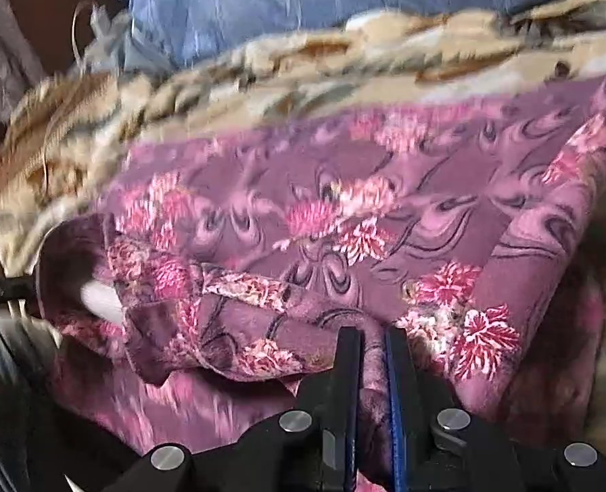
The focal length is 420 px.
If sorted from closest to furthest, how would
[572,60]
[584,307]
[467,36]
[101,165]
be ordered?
[584,307] → [572,60] → [467,36] → [101,165]

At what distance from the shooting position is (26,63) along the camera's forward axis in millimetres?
689

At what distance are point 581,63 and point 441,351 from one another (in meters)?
0.309

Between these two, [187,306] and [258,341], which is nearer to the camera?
[258,341]

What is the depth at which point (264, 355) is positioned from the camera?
0.156 m

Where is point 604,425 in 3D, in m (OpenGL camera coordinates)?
(0.122, -0.078, -0.129)

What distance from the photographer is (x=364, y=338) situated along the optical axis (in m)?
0.129

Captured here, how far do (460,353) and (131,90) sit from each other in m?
0.674

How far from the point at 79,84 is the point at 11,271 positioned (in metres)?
0.340

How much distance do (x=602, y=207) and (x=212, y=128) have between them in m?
0.409

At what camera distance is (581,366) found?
137 millimetres

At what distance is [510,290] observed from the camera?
11.8 centimetres

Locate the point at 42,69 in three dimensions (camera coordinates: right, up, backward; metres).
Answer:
(-0.593, 0.374, -0.730)

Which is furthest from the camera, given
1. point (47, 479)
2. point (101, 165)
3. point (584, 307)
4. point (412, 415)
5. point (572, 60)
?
point (101, 165)

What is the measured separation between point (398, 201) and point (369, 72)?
0.248 meters

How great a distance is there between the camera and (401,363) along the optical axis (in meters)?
0.106

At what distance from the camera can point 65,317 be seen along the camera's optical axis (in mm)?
233

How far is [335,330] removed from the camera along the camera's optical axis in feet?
0.462

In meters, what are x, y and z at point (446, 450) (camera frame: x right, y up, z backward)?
(0.027, -0.041, -0.072)

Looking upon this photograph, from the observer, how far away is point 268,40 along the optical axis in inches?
21.96

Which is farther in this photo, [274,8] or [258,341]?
[274,8]

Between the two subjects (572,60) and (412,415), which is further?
(572,60)

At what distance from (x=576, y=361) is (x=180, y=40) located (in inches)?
29.70
